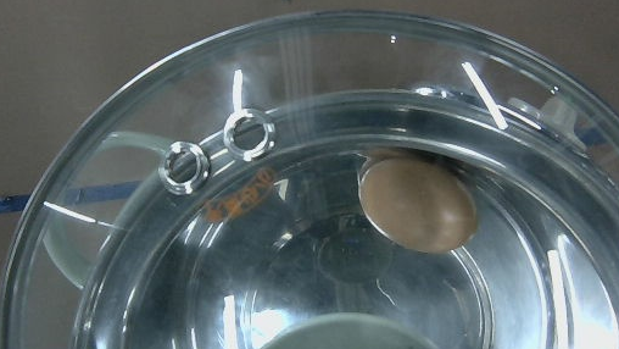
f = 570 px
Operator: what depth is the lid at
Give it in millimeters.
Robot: 226 millimeters
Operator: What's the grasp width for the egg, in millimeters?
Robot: 42 millimeters
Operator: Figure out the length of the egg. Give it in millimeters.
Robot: 59 millimeters
